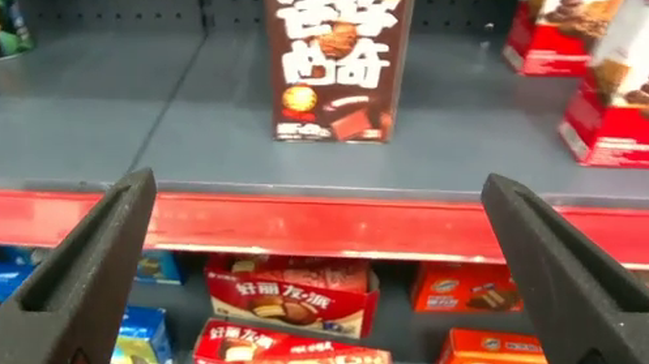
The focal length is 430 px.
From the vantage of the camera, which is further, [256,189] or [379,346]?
[379,346]

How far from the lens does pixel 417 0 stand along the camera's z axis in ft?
1.618

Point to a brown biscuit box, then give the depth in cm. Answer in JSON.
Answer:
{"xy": [332, 47], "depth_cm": 28.9}

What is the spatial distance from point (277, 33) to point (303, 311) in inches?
18.00

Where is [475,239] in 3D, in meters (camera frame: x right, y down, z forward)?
(0.104, 0.040, 0.301)

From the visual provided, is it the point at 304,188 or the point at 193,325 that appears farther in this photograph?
the point at 193,325

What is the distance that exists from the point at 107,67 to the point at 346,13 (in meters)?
0.289

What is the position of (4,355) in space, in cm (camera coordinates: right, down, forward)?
(-4.9, 2.7, 6.1)

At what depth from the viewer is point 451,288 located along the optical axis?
67.5cm

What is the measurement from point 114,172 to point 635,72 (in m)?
0.354

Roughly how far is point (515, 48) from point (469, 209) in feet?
0.766

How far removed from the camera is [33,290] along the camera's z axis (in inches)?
2.93

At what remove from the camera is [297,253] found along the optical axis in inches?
11.72

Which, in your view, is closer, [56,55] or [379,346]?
[56,55]

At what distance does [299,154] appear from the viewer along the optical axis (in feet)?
1.065

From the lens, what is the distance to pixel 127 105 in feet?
1.235

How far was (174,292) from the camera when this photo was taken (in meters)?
0.690

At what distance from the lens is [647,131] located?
12.18 inches
